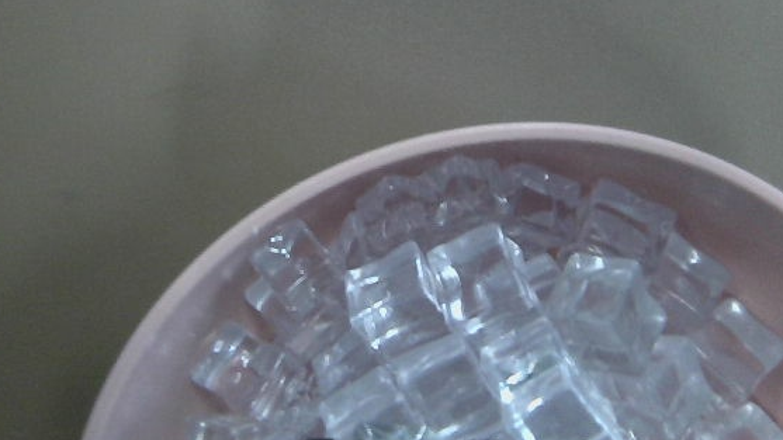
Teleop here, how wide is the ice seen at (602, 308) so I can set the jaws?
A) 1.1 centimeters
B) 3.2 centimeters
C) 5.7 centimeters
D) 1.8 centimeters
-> B) 3.2 centimeters
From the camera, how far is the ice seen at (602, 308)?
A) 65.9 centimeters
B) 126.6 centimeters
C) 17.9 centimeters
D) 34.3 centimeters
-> C) 17.9 centimeters
